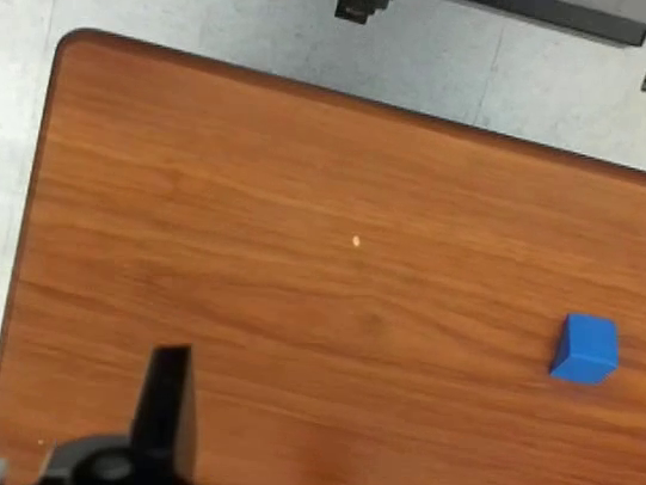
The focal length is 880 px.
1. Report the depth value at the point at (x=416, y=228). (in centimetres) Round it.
52
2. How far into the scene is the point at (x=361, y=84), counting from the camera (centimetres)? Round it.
126
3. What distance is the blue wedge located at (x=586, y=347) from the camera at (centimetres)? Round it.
52
